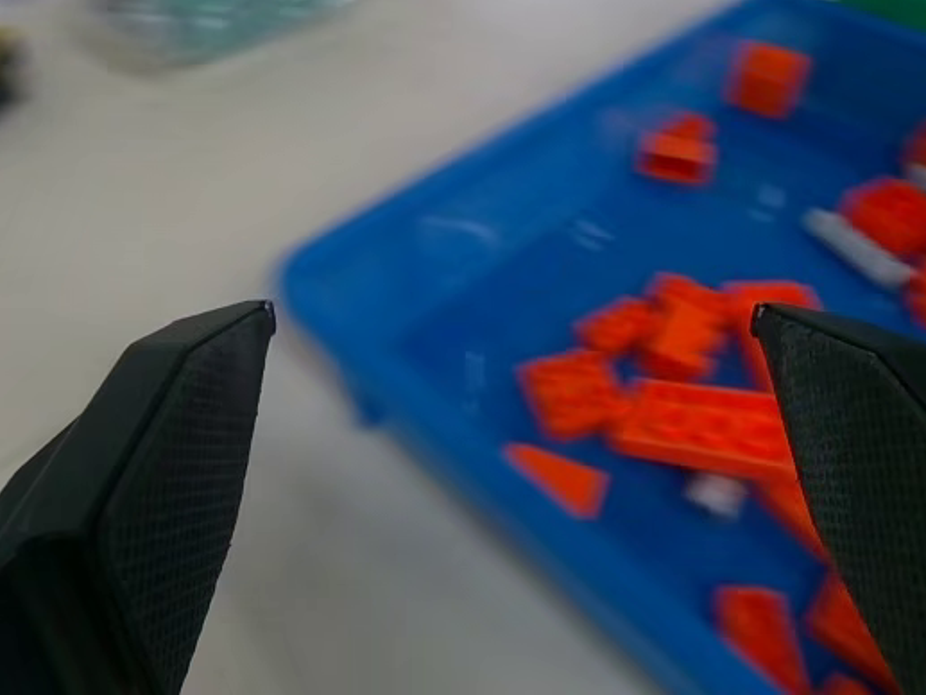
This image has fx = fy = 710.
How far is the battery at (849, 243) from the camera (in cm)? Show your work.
Physical span ≈ 5.4 cm
Edge pixels: (806, 212), (904, 284)
Apparent span = √((904 - 806)² + (284 - 212)²) = 122 px
Distance from the camera = focal length × physical span / apparent span = 710 × 5.4 / 122 = 31.4 cm
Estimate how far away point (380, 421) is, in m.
0.25
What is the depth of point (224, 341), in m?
0.08
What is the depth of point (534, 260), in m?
0.31
